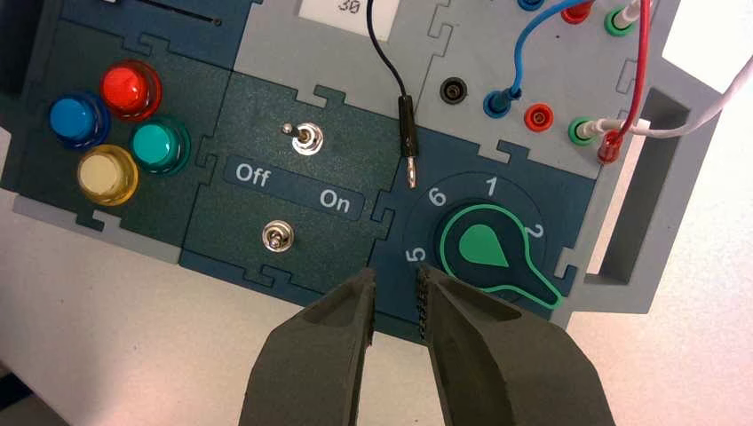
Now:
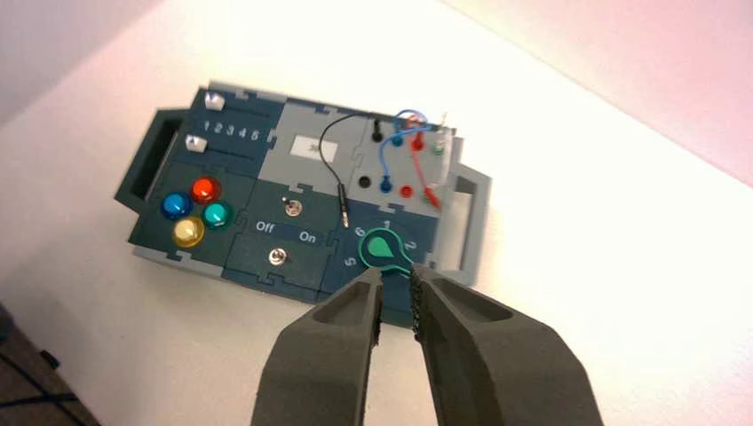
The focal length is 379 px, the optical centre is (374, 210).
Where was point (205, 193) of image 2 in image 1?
[131, 97]
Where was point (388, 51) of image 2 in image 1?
out of view
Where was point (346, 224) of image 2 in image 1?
[412, 182]
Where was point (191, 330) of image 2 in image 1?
[158, 299]
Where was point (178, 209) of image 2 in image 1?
[81, 129]
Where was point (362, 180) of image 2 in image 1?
[449, 87]
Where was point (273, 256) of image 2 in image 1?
[270, 235]
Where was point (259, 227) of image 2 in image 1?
[242, 175]
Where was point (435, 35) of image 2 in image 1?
out of view
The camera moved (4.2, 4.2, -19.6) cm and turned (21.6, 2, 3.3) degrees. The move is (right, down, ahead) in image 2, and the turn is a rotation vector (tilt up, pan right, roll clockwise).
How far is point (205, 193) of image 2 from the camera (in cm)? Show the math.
Same point in image 1: (131, 97)
Lens distortion: small
With the camera's turn undone = (131, 97) rotated by (-21.6, -2, -3.3) degrees = (118, 257)
Disparity in x = 118 - 205 = -87 px
Pixels from centre = 118 - 374 = -256 px
Depth = (focal length * move right - pixels from centre * move ahead) / disparity = (379 * 4.2 - (-256) * (-19.6)) / (-87) = (1591.8 - 5017.6) / (-87) = -3425.8 / (-87) = 39.4 cm
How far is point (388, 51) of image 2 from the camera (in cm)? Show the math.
Same point in image 1: out of view, so can't triangulate
Depth: about 56.3 cm
